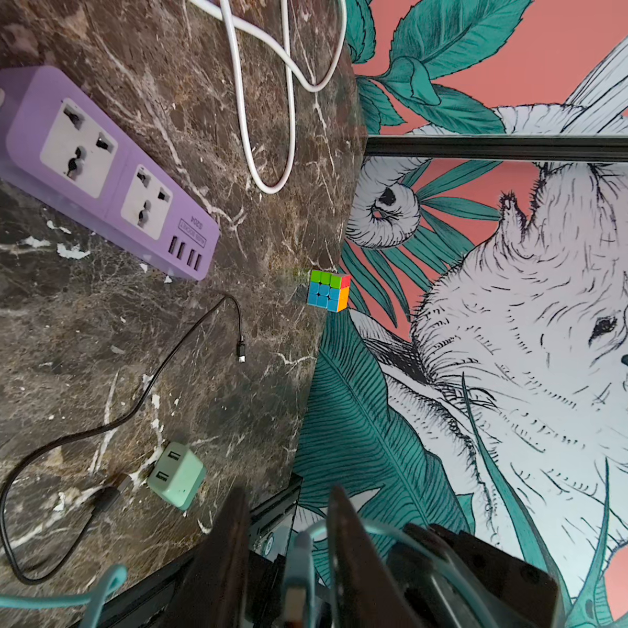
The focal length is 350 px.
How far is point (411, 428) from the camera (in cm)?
69.7
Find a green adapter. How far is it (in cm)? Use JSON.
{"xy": [180, 472], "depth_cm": 31.6}
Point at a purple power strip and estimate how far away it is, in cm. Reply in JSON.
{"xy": [6, 138], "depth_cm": 15.1}
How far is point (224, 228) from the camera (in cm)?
35.7
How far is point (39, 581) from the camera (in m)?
0.227
